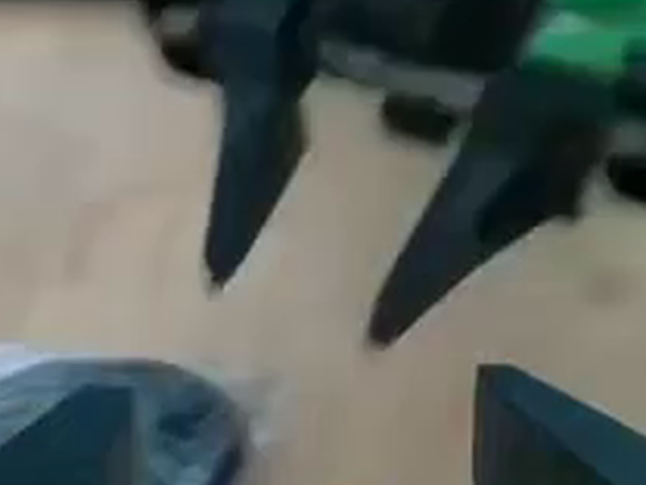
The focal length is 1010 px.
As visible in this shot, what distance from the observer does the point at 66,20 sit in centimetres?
54.6

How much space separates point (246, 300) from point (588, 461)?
0.296 meters

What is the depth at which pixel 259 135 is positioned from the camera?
0.280 metres

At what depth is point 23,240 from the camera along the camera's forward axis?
40.1 centimetres

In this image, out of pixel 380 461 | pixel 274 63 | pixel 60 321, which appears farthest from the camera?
pixel 60 321

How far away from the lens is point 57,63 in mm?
509

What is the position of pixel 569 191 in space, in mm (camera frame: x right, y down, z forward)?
(66, -14, 282)

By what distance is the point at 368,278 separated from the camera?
385 millimetres

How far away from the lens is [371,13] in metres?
0.287

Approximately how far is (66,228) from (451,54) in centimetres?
19.1

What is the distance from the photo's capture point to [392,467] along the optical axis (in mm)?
319

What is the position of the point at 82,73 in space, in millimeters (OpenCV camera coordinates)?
(-123, -86, 501)

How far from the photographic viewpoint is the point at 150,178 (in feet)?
1.420

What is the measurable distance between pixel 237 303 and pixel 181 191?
0.073 m

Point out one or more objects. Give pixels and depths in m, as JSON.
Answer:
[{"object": "wrapped disc", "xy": [184, 446], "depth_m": 0.313}]

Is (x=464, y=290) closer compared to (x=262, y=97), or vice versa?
(x=262, y=97)

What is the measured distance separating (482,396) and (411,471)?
0.220 m

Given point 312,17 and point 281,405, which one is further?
point 281,405
